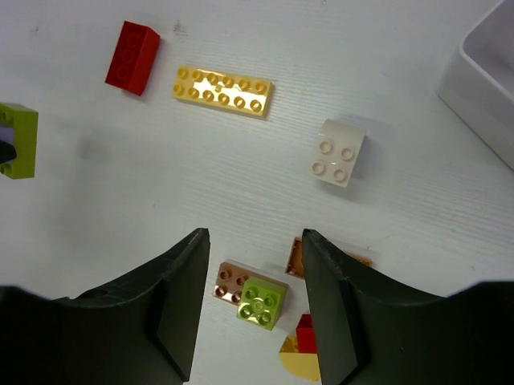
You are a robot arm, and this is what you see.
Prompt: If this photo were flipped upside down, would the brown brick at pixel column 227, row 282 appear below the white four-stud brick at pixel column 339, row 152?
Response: No.

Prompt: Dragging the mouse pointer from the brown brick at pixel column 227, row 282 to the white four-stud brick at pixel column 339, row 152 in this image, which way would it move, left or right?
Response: Right.

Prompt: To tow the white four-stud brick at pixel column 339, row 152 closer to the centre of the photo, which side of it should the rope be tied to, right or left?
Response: Left.

